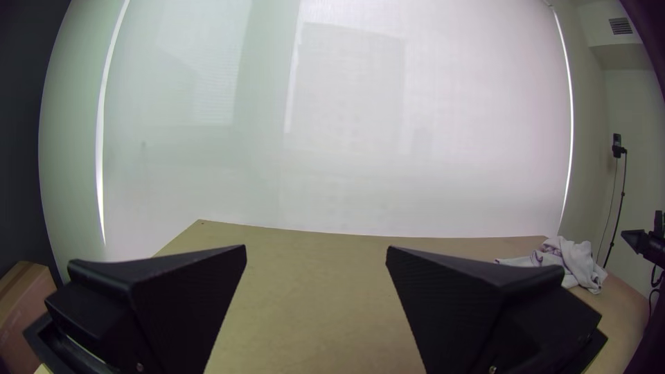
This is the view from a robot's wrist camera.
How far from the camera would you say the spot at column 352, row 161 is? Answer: about 56.6 centimetres
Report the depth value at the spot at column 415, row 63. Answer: about 52.7 centimetres
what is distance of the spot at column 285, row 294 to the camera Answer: about 31.6 centimetres
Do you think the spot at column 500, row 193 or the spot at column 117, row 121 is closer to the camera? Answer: the spot at column 117, row 121
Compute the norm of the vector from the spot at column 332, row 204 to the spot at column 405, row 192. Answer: about 19.3 centimetres
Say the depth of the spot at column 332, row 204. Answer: about 57.9 centimetres
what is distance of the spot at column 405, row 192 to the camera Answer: about 58.7 centimetres
